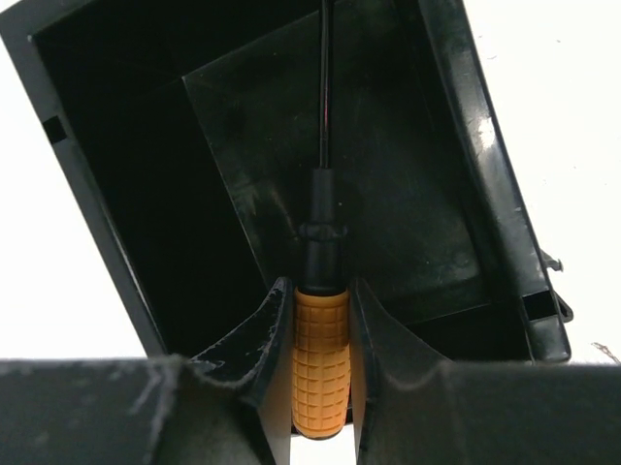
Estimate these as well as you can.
* **larger camera distance the screwdriver at pixel column 320, row 358 or the bin at pixel column 483, row 165:** the screwdriver
* **distance camera to the spot at pixel column 81, row 156:** 126 mm
* **depth to the spot at pixel column 223, row 228:** 186 mm
* **real distance the bin at pixel column 483, row 165 to the screwdriver at pixel column 320, row 358:** 77 mm
* **the spot at pixel column 81, row 156 distance from the spot at pixel column 268, row 108:** 83 mm
* **range to the spot at pixel column 268, row 108:** 185 mm
